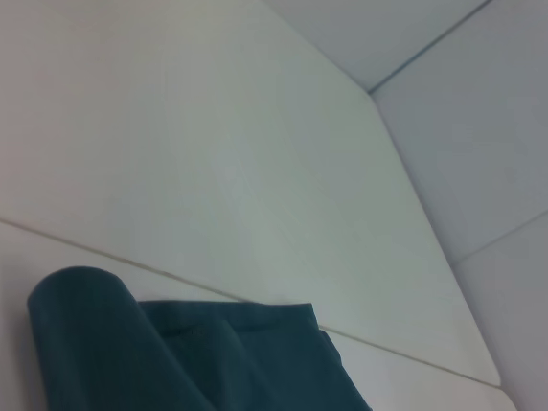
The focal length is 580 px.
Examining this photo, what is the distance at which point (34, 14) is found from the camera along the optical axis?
429mm

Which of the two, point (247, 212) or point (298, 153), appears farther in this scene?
point (298, 153)

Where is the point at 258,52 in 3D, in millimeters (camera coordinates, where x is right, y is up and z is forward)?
(-20, 196, 752)

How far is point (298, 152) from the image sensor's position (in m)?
0.668

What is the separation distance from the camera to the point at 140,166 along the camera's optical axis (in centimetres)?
42.3

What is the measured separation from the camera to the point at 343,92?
3.137 ft

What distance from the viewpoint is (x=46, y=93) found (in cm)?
38.9

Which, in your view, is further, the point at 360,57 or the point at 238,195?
the point at 360,57

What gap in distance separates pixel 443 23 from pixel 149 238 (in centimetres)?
77.6

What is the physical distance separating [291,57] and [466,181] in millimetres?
331

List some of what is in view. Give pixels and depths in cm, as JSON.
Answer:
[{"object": "shirt", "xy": [95, 337], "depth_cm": 25.6}]

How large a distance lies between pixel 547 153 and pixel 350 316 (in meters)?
0.470

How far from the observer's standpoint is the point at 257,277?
1.505 ft

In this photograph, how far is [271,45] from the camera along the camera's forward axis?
2.651 ft

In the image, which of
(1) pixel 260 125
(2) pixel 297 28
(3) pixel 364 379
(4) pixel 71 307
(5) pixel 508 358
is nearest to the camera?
(4) pixel 71 307

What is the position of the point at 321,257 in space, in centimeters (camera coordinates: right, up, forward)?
(4.6, -5.0, 56.5)

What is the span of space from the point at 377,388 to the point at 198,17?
0.439m

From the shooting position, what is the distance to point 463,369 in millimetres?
688
